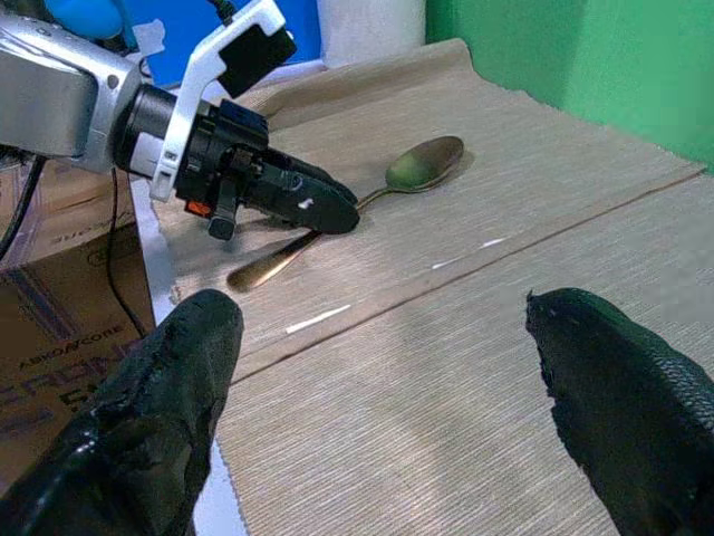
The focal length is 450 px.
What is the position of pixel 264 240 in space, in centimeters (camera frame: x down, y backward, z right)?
(-1.4, -26.8, -5.5)

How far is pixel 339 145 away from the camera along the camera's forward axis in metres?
0.353

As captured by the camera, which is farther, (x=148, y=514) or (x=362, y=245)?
(x=362, y=245)

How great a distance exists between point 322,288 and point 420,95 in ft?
0.835

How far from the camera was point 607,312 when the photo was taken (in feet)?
0.263

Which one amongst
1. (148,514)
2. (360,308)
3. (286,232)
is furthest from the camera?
(286,232)

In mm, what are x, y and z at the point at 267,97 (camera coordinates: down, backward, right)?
(-145, -390, -78)

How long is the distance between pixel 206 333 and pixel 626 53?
0.344m

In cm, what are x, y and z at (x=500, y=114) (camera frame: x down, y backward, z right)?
(-12.4, -37.0, 11.8)

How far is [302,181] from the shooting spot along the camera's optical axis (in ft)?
0.812

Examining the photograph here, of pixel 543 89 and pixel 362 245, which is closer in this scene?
pixel 362 245

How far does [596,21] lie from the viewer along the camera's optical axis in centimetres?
31.7

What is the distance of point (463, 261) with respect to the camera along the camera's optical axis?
0.240 meters

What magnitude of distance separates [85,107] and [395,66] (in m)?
0.291

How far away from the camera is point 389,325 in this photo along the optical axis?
21.1cm

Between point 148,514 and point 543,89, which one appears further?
point 543,89

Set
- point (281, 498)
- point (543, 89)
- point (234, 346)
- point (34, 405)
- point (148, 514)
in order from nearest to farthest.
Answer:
point (148, 514)
point (234, 346)
point (281, 498)
point (543, 89)
point (34, 405)

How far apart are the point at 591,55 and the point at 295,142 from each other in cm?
23.2

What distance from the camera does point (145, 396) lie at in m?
0.063

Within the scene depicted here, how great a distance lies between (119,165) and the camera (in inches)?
9.33

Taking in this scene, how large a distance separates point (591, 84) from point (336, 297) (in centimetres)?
26.4

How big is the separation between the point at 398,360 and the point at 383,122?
241mm

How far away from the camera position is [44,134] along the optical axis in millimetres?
204
